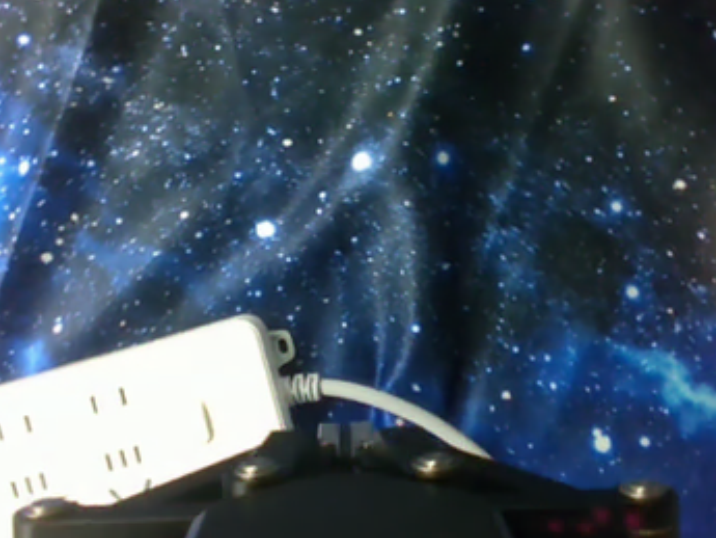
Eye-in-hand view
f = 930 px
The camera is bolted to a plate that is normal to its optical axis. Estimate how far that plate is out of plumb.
86 degrees

